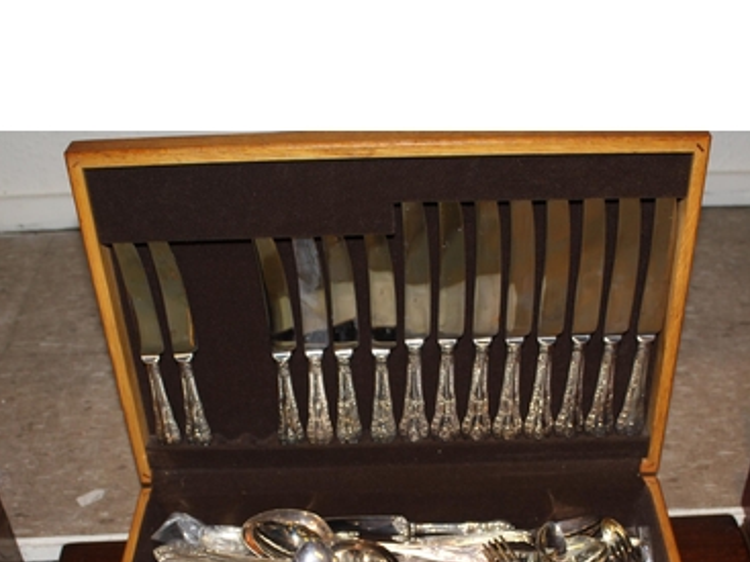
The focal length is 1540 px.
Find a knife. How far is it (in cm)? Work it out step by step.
Position in the image: (415, 317)
Edge pixels: (413, 440), (415, 203)
Span in pixels = √((415 − 413)² + (440 − 203)²) = 237 px
Actual span ≈ 17.7 cm
Distance = focal length × actual span / span in pixels = 1540 × 17.7 / 237 = 115.0 cm
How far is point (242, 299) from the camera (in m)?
1.151
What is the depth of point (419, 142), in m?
1.044
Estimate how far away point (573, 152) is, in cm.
105.2
